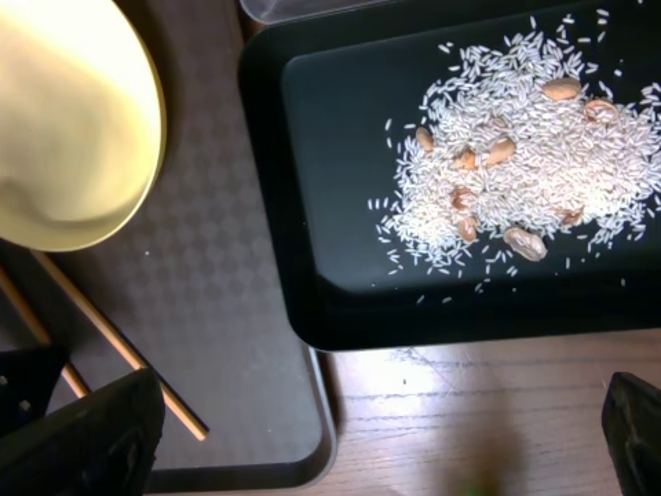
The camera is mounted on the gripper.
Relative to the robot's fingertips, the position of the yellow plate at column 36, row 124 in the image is higher.
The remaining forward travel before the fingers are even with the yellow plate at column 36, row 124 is 23.5 centimeters.
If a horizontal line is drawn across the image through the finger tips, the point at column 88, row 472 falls below it.
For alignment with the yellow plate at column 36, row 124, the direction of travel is left.
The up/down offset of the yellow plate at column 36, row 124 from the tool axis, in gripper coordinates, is 2.1 centimeters up.
